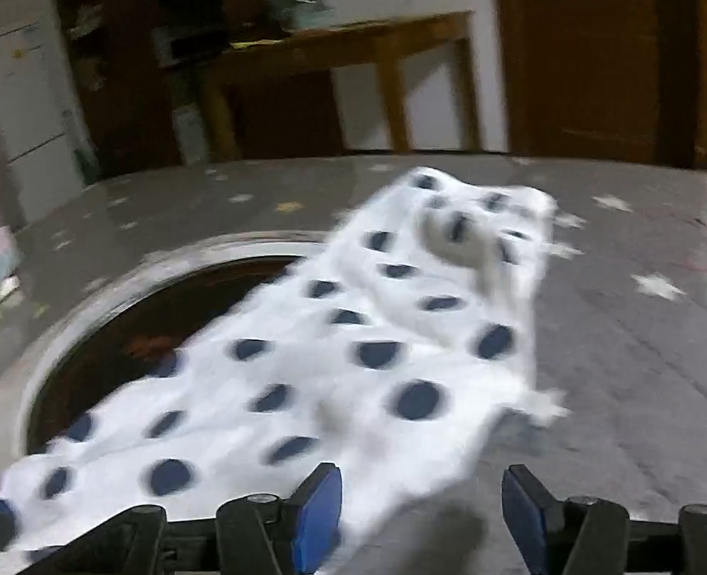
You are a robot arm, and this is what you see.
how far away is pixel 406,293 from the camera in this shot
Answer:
around 29 cm
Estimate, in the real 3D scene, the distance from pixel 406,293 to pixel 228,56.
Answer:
around 168 cm
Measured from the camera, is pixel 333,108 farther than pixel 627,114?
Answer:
yes
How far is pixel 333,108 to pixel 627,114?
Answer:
around 135 cm
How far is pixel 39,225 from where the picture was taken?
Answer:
around 69 cm
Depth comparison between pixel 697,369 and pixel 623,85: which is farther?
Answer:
pixel 623,85
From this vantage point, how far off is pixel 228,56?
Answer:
around 169 cm
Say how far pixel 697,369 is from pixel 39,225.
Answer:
around 81 cm
